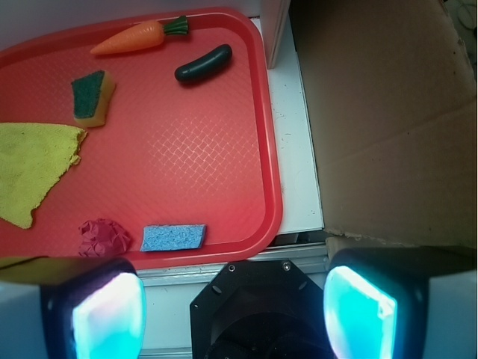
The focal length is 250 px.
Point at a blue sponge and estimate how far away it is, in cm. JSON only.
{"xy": [160, 237], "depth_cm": 27.7}
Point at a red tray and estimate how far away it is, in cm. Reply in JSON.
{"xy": [181, 155], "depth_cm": 30.2}
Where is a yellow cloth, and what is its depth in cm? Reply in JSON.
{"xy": [37, 151], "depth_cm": 30.6}
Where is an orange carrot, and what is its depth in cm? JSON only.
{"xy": [148, 34], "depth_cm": 29.1}
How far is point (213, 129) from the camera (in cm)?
30.4
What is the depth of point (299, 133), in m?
0.298
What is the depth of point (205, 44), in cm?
31.1
